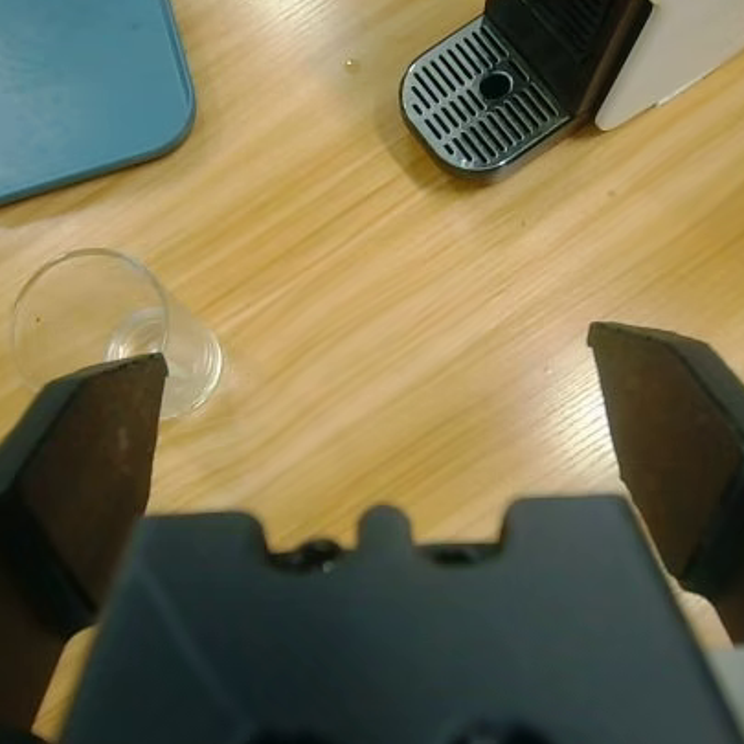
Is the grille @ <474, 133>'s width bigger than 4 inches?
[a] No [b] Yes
[a] No

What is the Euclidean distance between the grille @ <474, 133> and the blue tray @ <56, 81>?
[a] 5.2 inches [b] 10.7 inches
[b] 10.7 inches

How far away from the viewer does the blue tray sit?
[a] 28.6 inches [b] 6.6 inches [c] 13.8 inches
[c] 13.8 inches

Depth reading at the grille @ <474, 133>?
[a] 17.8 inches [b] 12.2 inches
[b] 12.2 inches

